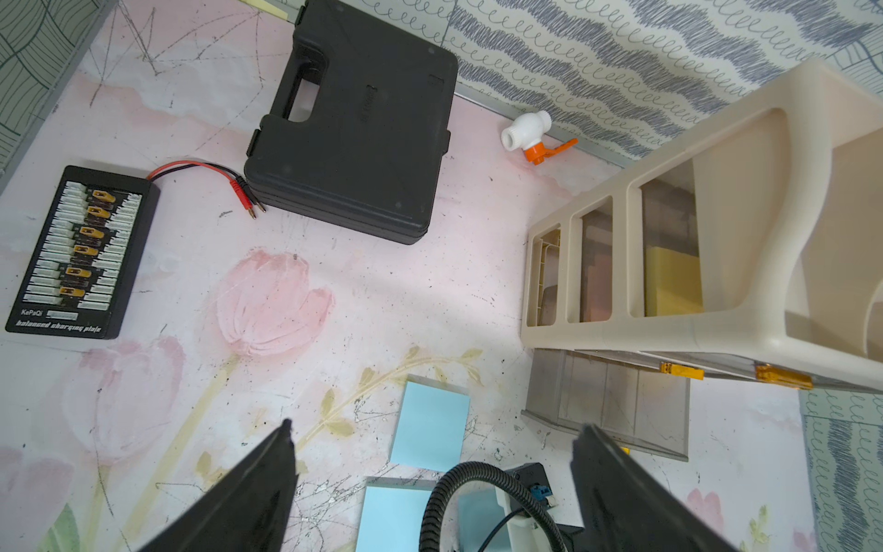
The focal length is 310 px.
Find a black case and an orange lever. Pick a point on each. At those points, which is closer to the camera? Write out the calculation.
Black case: pixel (345, 167), depth ≈ 31.3 cm
Orange lever: pixel (535, 154), depth ≈ 45.2 cm
Depths: 31.3 < 45.2
Answer: black case
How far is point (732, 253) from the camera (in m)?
0.197
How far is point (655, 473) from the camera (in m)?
0.425
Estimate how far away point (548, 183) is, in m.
0.473
